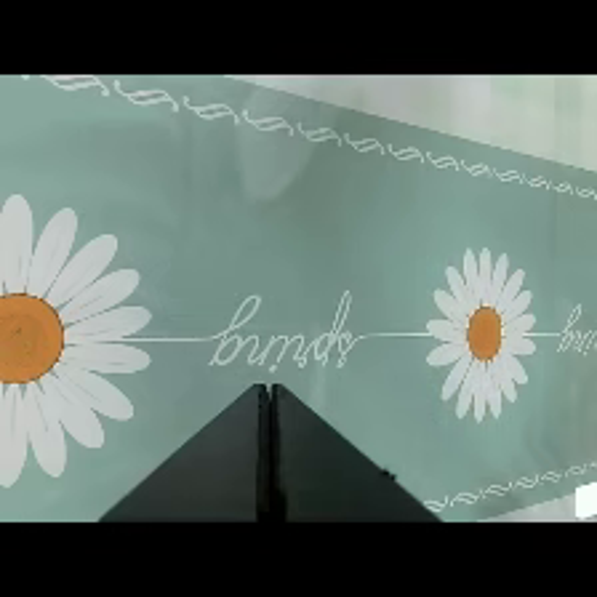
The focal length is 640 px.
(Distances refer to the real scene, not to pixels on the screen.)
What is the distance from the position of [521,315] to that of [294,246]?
212 mm

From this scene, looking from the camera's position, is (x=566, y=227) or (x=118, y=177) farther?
(x=566, y=227)

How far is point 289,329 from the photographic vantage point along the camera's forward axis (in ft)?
1.159

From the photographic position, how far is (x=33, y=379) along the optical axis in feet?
0.904

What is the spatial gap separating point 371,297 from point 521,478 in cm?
20.4

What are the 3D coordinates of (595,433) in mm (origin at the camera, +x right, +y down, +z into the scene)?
(268, 105, 541)

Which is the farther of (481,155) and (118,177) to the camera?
(481,155)

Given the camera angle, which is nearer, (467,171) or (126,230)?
(126,230)

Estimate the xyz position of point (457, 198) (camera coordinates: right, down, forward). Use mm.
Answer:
(120, -74, 429)

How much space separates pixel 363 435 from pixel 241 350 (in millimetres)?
102

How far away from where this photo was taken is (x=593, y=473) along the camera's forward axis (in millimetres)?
539

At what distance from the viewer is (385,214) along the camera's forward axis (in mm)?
392

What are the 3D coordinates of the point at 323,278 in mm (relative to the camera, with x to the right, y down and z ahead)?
(26, -17, 367)

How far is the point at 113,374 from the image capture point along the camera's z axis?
297 millimetres

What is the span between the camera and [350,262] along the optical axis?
0.377m

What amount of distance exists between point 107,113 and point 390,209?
18.1 centimetres

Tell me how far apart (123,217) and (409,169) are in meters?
0.191

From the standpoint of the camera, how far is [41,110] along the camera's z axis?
27.6 centimetres

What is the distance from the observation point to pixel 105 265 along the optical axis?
29.4cm

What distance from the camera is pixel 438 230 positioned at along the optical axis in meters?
0.420

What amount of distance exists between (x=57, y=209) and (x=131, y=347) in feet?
0.234
